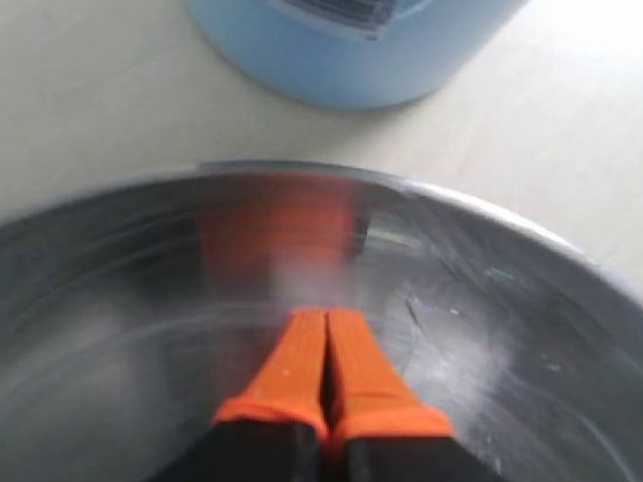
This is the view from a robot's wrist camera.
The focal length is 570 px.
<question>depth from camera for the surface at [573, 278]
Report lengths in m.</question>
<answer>Roughly 0.13 m.</answer>
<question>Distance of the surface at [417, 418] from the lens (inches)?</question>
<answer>I'd estimate 3 in.</answer>
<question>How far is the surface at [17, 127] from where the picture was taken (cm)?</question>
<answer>It's roughly 13 cm from the lens.</answer>
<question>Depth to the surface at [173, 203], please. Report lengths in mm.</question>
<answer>Close to 119 mm.</answer>
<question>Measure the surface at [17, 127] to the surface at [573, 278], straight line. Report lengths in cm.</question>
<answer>Just about 13 cm.</answer>
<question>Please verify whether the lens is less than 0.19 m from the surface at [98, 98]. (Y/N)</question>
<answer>Y</answer>
